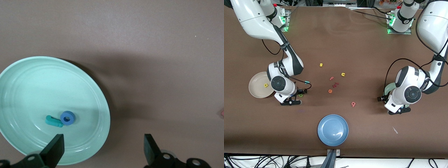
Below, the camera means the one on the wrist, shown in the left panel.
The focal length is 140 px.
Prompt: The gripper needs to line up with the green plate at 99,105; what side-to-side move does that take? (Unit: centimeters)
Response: left by 1.1 cm

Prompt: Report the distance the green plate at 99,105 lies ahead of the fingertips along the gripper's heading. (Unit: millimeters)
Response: 60 mm

